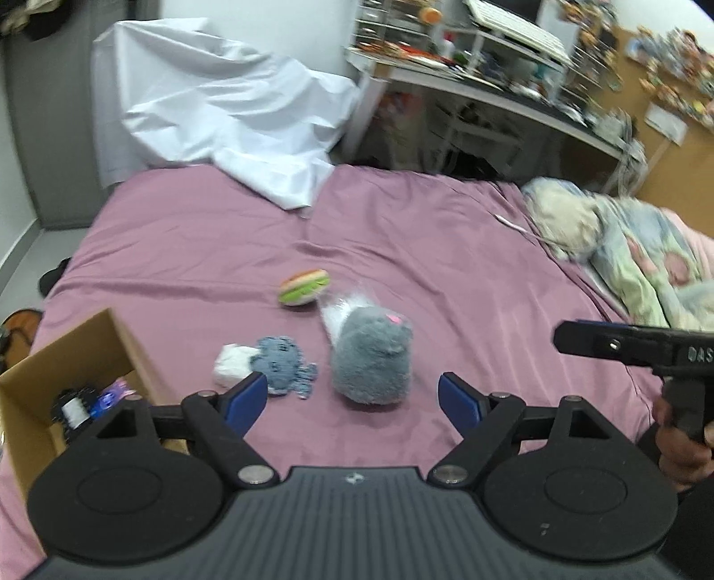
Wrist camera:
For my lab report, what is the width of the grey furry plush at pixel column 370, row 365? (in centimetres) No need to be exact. Somewhere near 7 cm.
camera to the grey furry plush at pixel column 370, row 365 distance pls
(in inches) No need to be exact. The camera is 10 in from the grey furry plush at pixel column 370, row 365.
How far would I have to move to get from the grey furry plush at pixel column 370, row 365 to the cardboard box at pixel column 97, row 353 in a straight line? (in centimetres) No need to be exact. That's roughly 25 cm.
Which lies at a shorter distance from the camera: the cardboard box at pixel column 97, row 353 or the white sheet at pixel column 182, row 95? the cardboard box
